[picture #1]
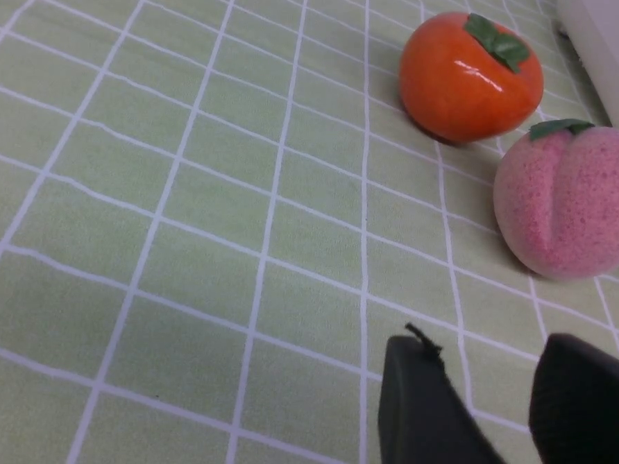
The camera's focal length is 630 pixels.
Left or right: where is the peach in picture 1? right
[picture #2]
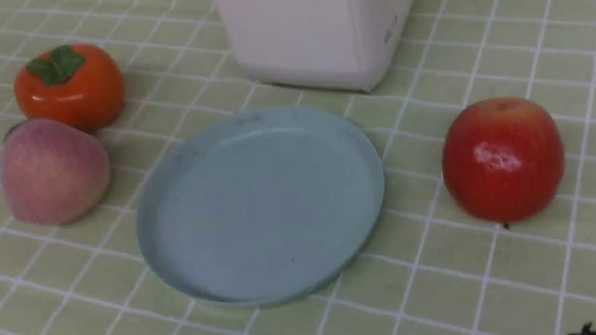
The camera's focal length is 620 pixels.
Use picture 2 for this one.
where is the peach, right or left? left
